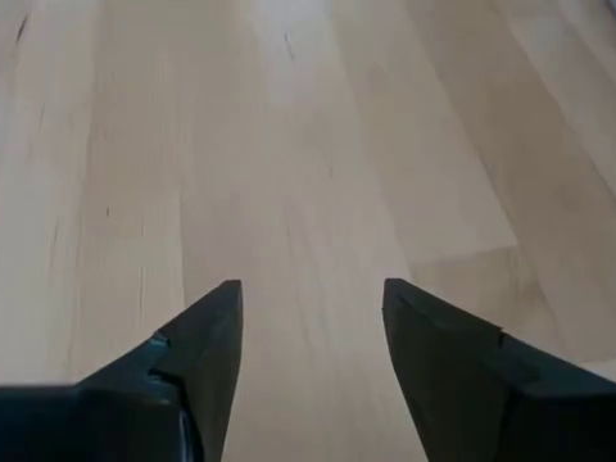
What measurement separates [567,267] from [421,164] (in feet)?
0.237

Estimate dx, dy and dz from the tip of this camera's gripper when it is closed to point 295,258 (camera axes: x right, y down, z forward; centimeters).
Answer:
(-0.6, -0.7, 6.7)

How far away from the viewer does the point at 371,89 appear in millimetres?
222

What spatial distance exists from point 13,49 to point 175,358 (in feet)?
0.900

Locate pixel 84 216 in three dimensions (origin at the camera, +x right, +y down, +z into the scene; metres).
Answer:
(-0.105, -0.007, 0.186)

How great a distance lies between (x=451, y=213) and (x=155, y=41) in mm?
194

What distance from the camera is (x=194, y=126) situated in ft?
0.692

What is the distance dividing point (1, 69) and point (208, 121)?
5.48 inches

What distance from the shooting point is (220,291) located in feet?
0.310

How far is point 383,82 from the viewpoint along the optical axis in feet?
0.736

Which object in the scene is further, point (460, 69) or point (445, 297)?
point (460, 69)

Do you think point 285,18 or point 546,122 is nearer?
point 546,122

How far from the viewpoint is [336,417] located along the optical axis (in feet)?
0.487

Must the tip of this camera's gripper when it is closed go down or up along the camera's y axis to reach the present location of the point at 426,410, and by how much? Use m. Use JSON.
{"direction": "down", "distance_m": 0.017}

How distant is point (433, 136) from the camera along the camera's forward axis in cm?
20.8

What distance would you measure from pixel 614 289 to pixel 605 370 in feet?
0.108

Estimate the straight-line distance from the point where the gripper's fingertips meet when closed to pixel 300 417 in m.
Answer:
0.062

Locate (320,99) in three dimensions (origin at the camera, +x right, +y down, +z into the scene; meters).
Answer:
(0.006, -0.069, 0.219)

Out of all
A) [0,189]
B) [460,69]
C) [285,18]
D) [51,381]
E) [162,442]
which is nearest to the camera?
[162,442]

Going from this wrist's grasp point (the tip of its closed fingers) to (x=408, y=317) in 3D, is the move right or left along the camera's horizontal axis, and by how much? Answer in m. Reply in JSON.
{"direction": "right", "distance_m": 0.021}

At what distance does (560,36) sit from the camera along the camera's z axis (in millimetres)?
240

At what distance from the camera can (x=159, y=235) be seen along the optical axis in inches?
7.15

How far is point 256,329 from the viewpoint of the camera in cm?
16.3

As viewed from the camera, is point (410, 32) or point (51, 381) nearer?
point (51, 381)

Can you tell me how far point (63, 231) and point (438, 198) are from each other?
17.1 centimetres

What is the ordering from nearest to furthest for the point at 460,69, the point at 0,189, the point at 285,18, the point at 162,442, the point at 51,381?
the point at 162,442
the point at 51,381
the point at 0,189
the point at 460,69
the point at 285,18

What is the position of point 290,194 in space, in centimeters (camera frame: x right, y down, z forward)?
(-0.8, -1.7, 19.2)
